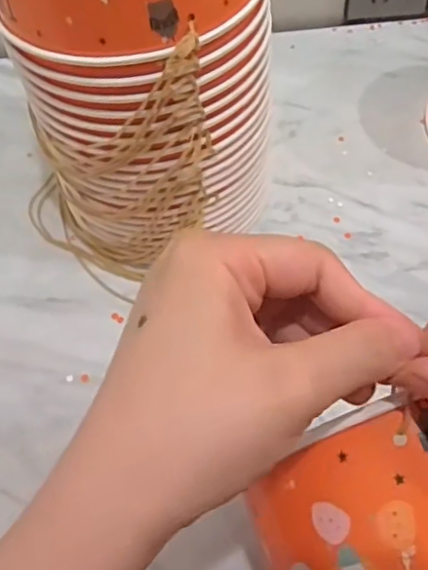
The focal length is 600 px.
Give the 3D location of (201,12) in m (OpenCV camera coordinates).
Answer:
(-0.006, -0.140, 0.296)

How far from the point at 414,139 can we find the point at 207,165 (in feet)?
0.756

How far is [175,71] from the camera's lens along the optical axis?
1.011 feet

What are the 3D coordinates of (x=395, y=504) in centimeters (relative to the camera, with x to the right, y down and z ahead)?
(6.7, 7.8, 22.8)

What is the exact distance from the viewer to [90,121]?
13.62 inches

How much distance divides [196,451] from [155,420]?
14mm

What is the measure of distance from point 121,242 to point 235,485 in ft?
0.987

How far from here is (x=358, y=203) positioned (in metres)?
0.482

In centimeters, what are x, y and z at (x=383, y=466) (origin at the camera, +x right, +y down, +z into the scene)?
(6.4, 6.6, 23.1)

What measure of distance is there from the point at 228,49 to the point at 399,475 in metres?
0.230

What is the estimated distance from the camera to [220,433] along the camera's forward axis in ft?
0.566

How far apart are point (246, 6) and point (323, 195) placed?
20.3cm

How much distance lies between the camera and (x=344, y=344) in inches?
7.48

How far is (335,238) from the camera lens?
0.466 meters

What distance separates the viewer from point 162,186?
15.07 inches

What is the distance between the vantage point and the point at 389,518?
0.228m

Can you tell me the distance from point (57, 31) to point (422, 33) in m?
0.428

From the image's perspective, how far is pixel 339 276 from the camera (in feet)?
0.691
